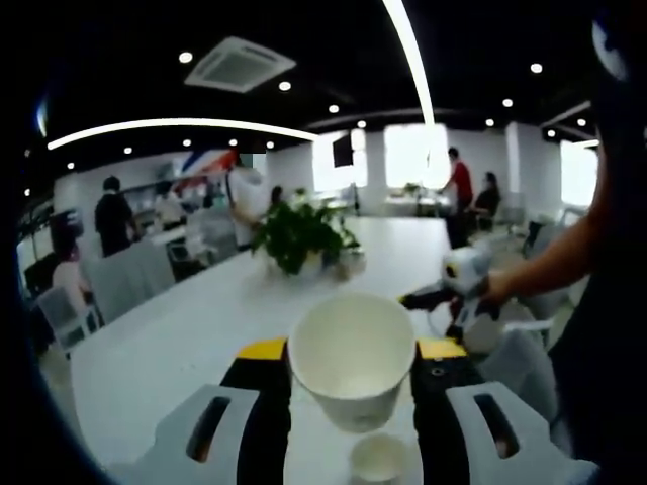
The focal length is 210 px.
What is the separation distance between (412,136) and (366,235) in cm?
436.5

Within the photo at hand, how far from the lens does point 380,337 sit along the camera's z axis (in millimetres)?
116

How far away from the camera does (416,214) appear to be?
3.109 m

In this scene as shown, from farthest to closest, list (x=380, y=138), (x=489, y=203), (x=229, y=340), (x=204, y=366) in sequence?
(x=380, y=138) → (x=489, y=203) → (x=229, y=340) → (x=204, y=366)

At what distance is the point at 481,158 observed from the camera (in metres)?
3.977

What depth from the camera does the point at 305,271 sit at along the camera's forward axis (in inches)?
32.63

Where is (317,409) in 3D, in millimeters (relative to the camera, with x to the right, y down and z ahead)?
(-49, 296, 314)

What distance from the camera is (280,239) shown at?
2.446 feet

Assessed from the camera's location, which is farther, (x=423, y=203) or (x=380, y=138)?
(x=380, y=138)

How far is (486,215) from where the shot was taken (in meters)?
2.304

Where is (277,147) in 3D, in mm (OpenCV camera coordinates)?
(-2035, -3066, 5797)

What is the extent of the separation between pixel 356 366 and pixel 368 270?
0.791 m

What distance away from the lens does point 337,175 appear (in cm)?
557.1

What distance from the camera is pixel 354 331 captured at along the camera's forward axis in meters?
0.122

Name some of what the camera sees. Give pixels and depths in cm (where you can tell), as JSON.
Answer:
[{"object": "white paper cup", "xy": [351, 356], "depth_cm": 11.9}, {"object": "lone cup", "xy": [377, 457]}]

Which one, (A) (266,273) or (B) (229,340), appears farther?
(A) (266,273)

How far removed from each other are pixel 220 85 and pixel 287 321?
2.620 meters

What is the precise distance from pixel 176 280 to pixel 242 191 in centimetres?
180.3
